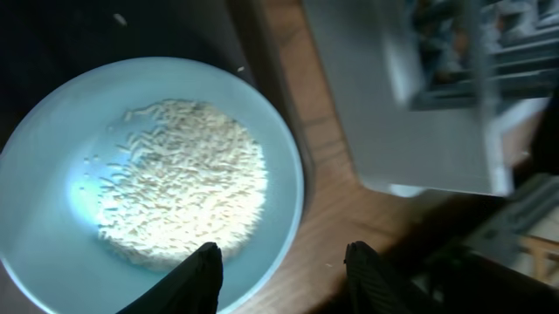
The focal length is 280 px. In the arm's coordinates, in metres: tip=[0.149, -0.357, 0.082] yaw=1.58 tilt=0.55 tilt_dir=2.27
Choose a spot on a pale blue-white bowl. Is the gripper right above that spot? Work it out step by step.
Pale blue-white bowl: pixel (76, 279)
Spot straight below the gripper: (224, 202)
Offset right in the picture ≈ -0.071 m
Offset up in the picture ≈ -0.028 m
Picture right, in the arm's axes = (cos(yaw), sin(yaw)) = (cos(1.58), sin(1.58)) = (-0.009, 1.000)
Picture up, in the arm's axes = (-sin(yaw), cos(yaw)) = (-1.000, -0.009)
Move = offset right * picture right + offset up * picture up = -0.071 * (-0.009, 1.000) + (-0.028) * (-1.000, -0.009) = (0.029, -0.071) m
New position = tip + move = (0.149, -0.357) + (0.029, -0.071) = (0.178, -0.428) m
Distance to move = sqrt(0.029^2 + (-0.071)^2) = 0.077 m
Lined up (within 0.02 m)? 0.077 >= 0.02, so no
